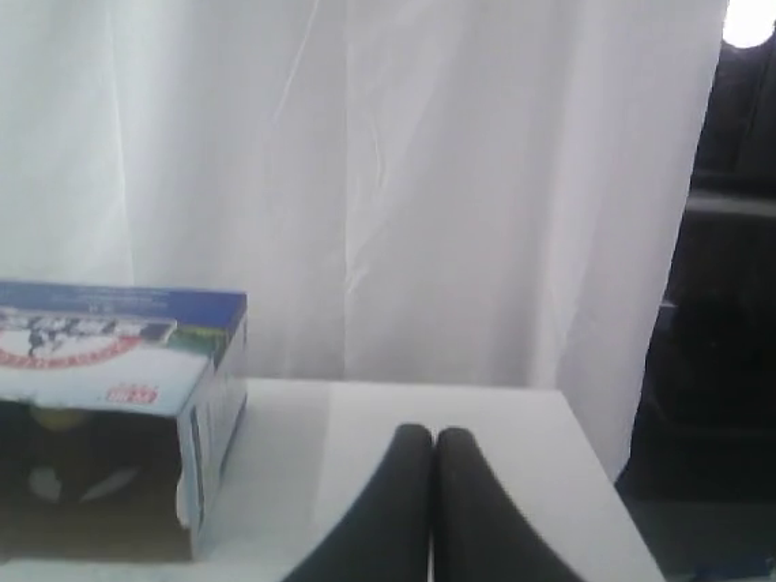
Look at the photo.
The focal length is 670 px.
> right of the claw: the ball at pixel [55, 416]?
No.
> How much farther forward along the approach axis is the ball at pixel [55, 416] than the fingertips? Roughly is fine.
Roughly 299 millimeters.
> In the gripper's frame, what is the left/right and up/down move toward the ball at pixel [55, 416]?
Left: 250 millimeters, then down: 160 millimeters.
